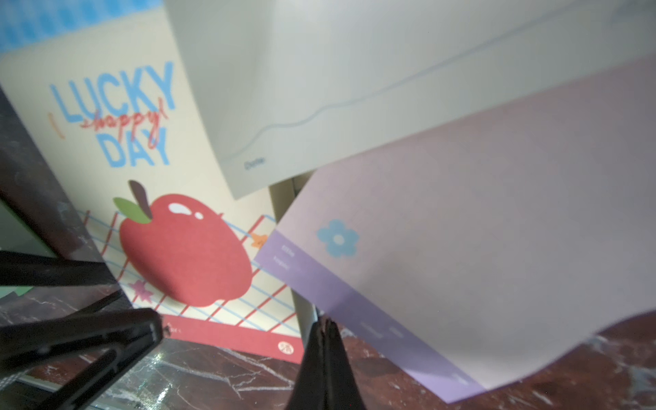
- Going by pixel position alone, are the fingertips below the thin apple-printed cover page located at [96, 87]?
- Yes.
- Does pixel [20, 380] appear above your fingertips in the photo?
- No.
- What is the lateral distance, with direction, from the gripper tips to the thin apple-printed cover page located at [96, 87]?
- Left by 7 centimetres.
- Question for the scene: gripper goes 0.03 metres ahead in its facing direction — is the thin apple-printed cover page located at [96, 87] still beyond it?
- No.
